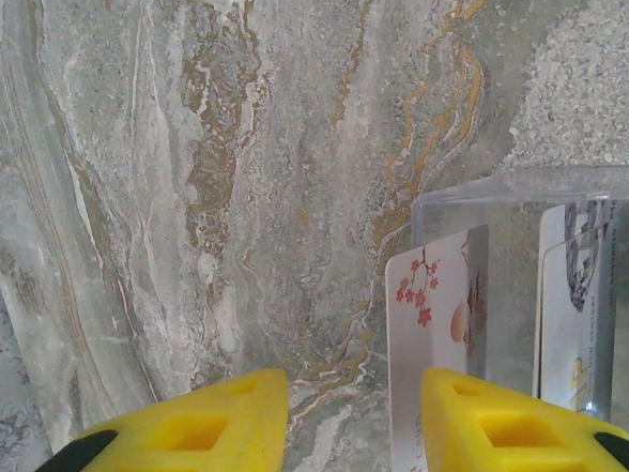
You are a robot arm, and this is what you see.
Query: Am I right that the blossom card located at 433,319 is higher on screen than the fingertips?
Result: Yes
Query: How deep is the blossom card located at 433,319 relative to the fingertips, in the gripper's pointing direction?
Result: 26 mm
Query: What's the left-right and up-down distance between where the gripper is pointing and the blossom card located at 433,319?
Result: Right 22 mm, then up 1 mm
